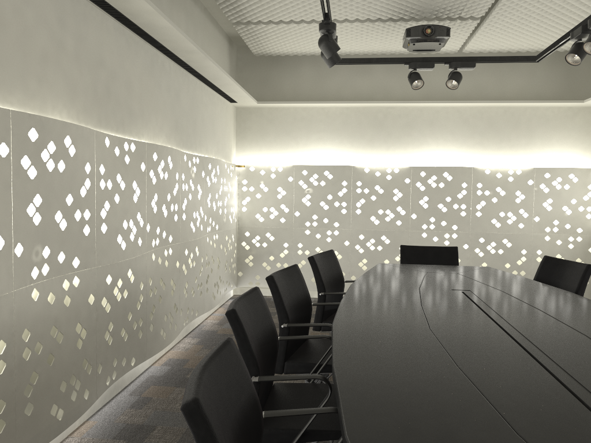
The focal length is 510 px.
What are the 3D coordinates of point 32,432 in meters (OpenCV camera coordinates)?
(-1.01, 0.81, 1.97)

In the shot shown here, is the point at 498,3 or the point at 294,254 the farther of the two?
the point at 294,254

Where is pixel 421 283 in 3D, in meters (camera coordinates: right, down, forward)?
(0.67, 0.33, 2.73)

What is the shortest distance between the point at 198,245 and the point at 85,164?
1.74 m

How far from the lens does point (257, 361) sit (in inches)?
65.1

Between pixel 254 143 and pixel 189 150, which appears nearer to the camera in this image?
pixel 189 150

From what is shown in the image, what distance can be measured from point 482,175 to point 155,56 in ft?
11.0

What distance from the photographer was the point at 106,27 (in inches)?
103

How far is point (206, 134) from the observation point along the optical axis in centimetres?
441

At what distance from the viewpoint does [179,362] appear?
336cm

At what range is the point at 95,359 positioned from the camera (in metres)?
2.46

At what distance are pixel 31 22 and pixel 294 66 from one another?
11.9 feet

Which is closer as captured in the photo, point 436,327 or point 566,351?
point 566,351

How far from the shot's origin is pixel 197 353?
3.55 m

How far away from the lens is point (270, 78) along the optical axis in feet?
17.8

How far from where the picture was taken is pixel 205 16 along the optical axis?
4316mm

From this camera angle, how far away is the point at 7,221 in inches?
71.4

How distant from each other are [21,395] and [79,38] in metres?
1.56

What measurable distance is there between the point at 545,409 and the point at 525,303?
1.23 meters

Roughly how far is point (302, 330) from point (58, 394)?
3.70 ft

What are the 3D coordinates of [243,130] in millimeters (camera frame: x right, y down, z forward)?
(-553, -973, 5477)

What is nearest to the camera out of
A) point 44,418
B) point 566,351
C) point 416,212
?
point 566,351

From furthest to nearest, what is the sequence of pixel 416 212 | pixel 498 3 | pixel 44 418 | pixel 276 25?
pixel 416 212 → pixel 276 25 → pixel 498 3 → pixel 44 418
